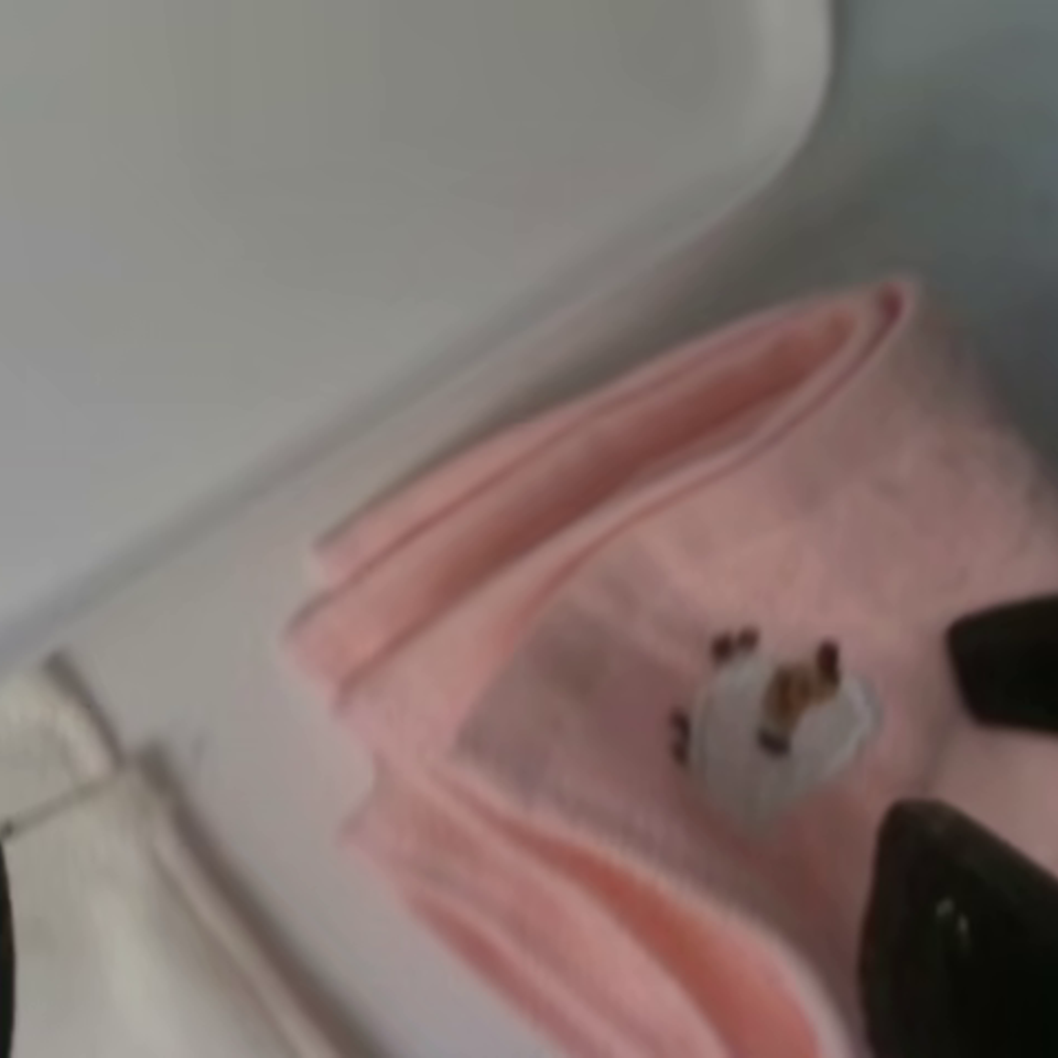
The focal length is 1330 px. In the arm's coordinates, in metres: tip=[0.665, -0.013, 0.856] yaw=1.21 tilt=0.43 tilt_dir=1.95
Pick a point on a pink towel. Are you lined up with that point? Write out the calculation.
Pink towel: pixel (660, 598)
Going straight down, the gripper lands at: (189, 636)
Error right in the picture ≈ 0.082 m
Error up in the picture ≈ 0.004 m
Picture right, in the arm's axes = (cos(yaw), sin(yaw)) = (cos(1.21), sin(1.21)) = (0.353, 0.936)
Picture up, in the arm's axes = (-sin(yaw), cos(yaw)) = (-0.936, 0.353)
Move = error right × picture right + error up × picture up = 0.082 × (0.353, 0.936) + 0.004 × (-0.936, 0.353) = (0.025, 0.078) m
Target = tip + move = (0.665, -0.013) + (0.025, 0.078) = (0.690, 0.065) m
Distance to move = √(0.025² + 0.078²) = 0.082 m
Lined up (within 0.02 m)? 0.082 ≥ 0.02, so no
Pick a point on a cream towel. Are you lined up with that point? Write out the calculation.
Cream towel: pixel (89, 884)
Going straight down, the gripper lands at: (189, 636)
Error right in the picture ≈ -0.019 m
Error up in the picture ≈ -0.041 m
Picture right, in the arm's axes = (cos(yaw), sin(yaw)) = (cos(1.21), sin(1.21)) = (0.353, 0.936)
Picture up, in the arm's axes = (-sin(yaw), cos(yaw)) = (-0.936, 0.353)
Move = error right × picture right + error up × picture up = -0.019 × (0.353, 0.936) + (-0.041) × (-0.936, 0.353) = (0.032, -0.032) m
Target = tip + move = (0.665, -0.013) + (0.032, -0.032) = (0.697, -0.045) m
Distance to move = √(0.032² + (-0.032)²) = 0.045 m
Lined up (within 0.02 m)? 0.045 ≥ 0.02, so no
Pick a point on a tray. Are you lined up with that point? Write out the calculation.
Tray: pixel (221, 245)
Going straight down, the gripper lands at: (189, 636)
Error right in the picture ≈ 0.007 m
Error up in the picture ≈ 0.067 m
Picture right, in the arm's axes = (cos(yaw), sin(yaw)) = (cos(1.21), sin(1.21)) = (0.353, 0.936)
Picture up, in the arm's axes = (-sin(yaw), cos(yaw)) = (-0.936, 0.353)
Move = error right × picture right + error up × picture up = 0.007 × (0.353, 0.936) + 0.067 × (-0.936, 0.353) = (-0.060, 0.030) m
Target = tip + move = (0.665, -0.013) + (-0.060, 0.030) = (0.605, 0.017) m
Distance to move = √((-0.060)² + 0.030²) = 0.067 m
Lined up (within 0.02 m)? 0.067 ≥ 0.02, so no
